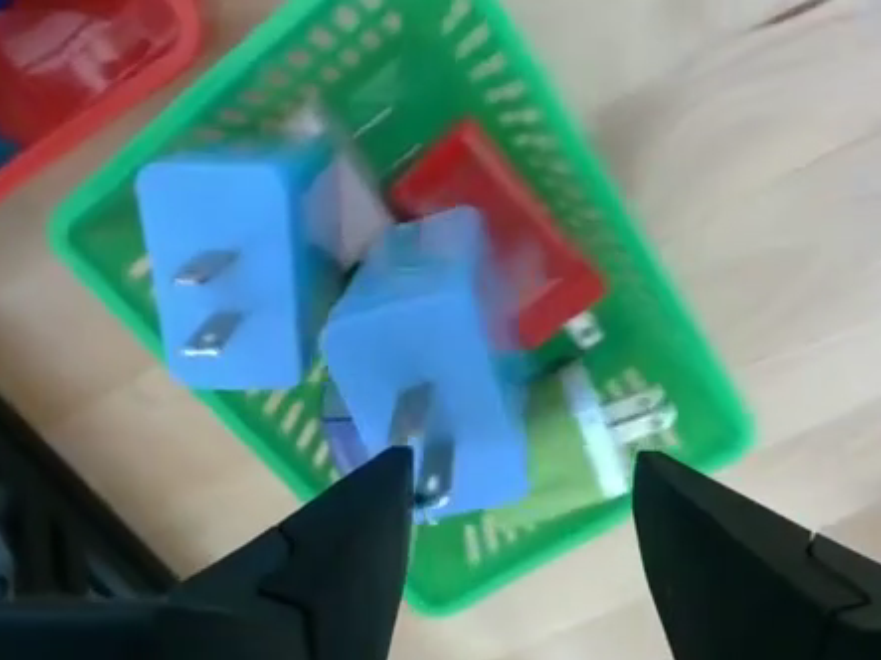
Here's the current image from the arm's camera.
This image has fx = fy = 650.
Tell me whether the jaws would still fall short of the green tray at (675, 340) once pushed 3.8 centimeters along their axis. yes
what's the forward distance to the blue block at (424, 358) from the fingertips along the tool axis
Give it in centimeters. roughly 2.2 centimeters
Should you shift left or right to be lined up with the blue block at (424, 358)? left
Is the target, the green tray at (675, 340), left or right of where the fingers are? right
